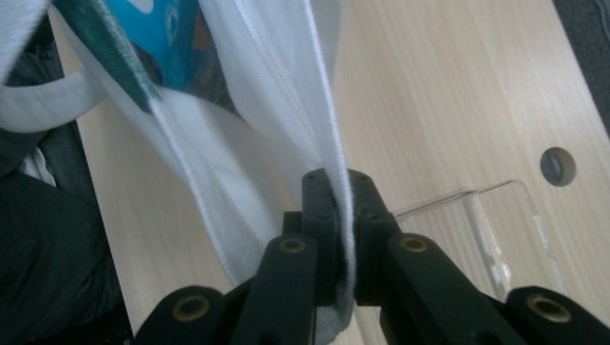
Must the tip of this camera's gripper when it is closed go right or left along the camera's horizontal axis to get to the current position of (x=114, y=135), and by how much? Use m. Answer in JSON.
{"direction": "left", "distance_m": 0.208}

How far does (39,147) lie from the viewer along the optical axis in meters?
0.350

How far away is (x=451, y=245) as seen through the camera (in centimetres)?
35.3

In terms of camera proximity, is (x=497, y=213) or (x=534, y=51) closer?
(x=497, y=213)

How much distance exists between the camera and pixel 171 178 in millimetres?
328

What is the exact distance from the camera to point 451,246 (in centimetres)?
35.3

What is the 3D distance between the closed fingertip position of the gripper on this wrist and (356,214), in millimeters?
30

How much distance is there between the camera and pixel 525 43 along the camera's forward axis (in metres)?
0.397

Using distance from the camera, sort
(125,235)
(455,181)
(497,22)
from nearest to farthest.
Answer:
1. (125,235)
2. (455,181)
3. (497,22)

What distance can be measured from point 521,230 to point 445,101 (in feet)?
0.583

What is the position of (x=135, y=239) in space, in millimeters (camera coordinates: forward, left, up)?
(317, 171, -67)

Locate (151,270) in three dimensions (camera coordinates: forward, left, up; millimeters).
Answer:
(315, 154, -99)

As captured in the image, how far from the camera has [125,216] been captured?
31.8 centimetres

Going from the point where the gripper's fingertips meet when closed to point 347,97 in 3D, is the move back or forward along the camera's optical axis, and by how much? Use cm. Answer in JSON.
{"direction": "forward", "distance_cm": 24.9}

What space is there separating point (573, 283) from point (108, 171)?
0.538 meters

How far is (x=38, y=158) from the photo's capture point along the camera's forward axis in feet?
1.133

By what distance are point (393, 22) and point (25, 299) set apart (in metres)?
0.494

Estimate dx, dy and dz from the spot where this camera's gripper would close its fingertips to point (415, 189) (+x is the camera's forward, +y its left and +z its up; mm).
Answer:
(245, -119, -9)

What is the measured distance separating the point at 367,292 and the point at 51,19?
0.440 m

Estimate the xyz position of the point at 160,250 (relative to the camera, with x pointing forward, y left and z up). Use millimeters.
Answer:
(318, 146, -79)

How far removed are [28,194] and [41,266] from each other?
0.079 metres

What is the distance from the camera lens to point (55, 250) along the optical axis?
0.320 m

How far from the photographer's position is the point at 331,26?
1.203 feet

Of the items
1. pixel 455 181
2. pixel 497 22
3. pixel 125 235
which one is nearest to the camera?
pixel 125 235

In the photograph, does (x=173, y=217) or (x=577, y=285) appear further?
(x=577, y=285)

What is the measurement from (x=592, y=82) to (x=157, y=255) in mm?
1553

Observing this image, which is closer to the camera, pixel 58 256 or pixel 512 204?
pixel 58 256
